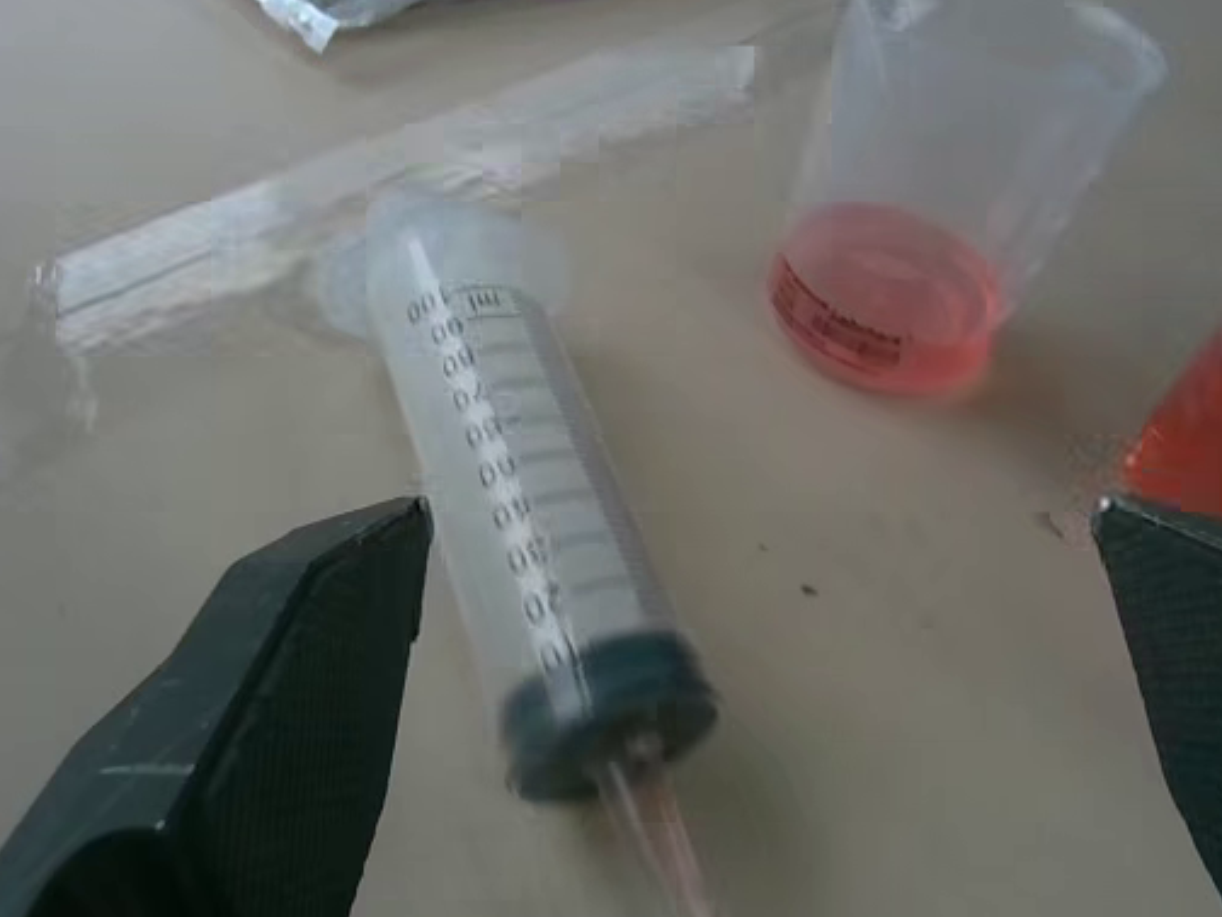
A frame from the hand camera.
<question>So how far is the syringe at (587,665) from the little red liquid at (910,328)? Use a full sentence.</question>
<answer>The distance from the syringe at (587,665) to the little red liquid at (910,328) is 0.127 m.</answer>
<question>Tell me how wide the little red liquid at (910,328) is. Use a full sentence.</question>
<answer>The true width of the little red liquid at (910,328) is 0.056 m.</answer>
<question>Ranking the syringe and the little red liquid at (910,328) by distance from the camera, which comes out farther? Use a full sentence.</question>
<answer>When the syringe and the little red liquid at (910,328) are compared by camera distance, the farther is the little red liquid.</answer>
